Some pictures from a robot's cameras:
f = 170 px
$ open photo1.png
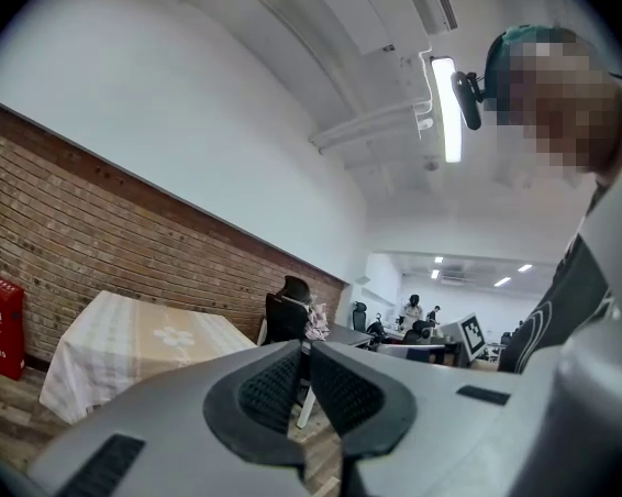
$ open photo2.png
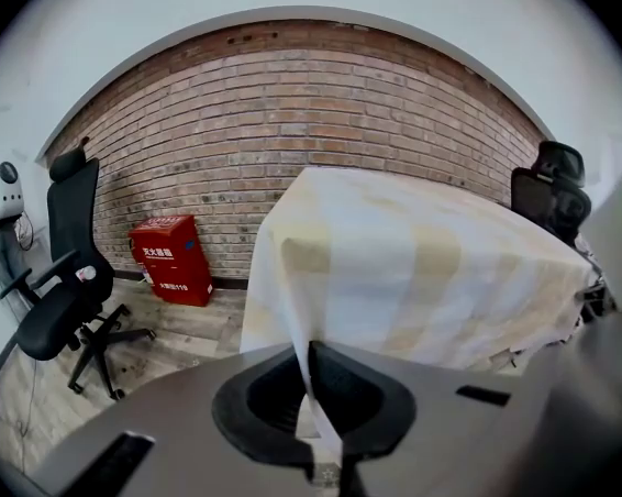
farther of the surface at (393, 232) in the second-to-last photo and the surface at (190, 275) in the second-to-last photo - the surface at (393, 232) in the second-to-last photo
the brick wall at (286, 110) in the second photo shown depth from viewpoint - 0.60 m
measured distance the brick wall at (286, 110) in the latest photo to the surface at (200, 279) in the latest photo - 1.00 m
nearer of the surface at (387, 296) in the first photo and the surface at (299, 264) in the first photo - the surface at (299, 264) in the first photo
